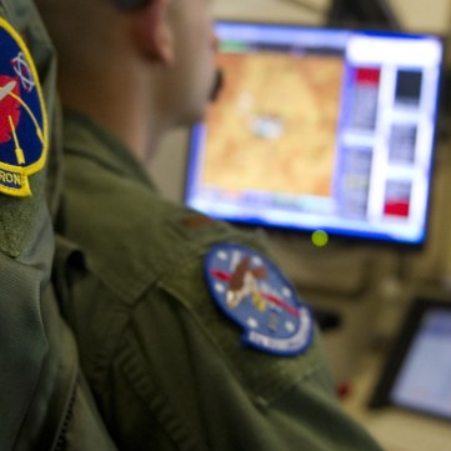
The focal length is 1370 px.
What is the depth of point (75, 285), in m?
1.279
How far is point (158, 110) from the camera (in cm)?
157.9
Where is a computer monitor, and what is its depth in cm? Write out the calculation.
Pixel: (320, 131)
Edge pixels: (190, 141), (435, 124)
Apparent size = √((435 − 190)² + (141 − 124)²) = 246 px
Physical size ≈ 35.7 cm
Depth = focal length × physical size / apparent size = 1370 × 35.7 / 246 = 198.8 cm
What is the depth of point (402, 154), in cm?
195.7
